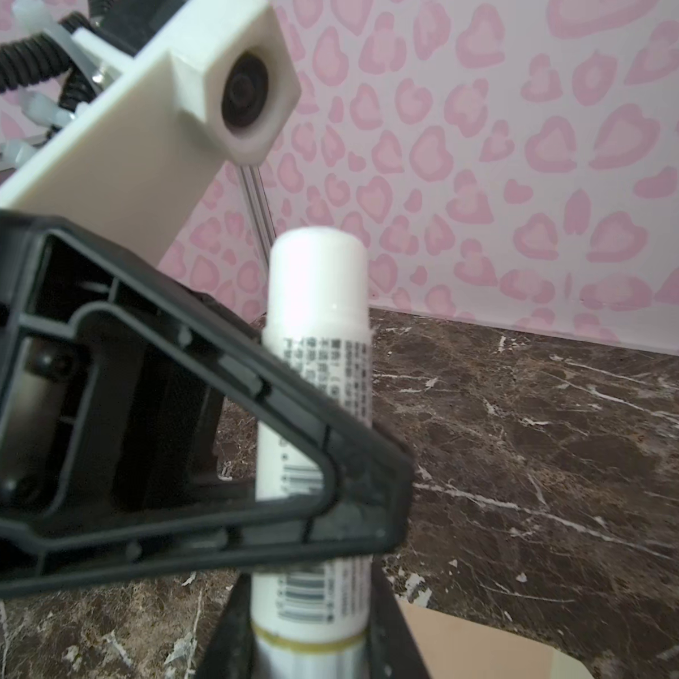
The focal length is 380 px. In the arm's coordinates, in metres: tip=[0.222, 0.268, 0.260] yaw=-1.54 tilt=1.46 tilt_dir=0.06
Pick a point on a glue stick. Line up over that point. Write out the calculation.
Glue stick: pixel (315, 352)
Where the gripper would land: (301, 558)
Gap right in the image ≈ 0.016 m
Gap up in the image ≈ 0.009 m
Image right, in the arm's axes = (cos(yaw), sin(yaw)) = (cos(-1.54), sin(-1.54)) = (0.031, -1.000)
Image up, in the arm's axes = (-sin(yaw), cos(yaw)) = (1.000, 0.031)
Move = gap right * image right + gap up * image up = 0.016 * (0.031, -1.000) + 0.009 * (1.000, 0.031) = (0.009, -0.016) m
Goal = tip + move = (0.222, 0.268) + (0.009, -0.016) = (0.231, 0.252) m
Distance to move = sqrt(0.009^2 + (-0.016)^2) = 0.018 m
Lined up to begin with (within 0.02 m)? 0.018 < 0.02, so yes
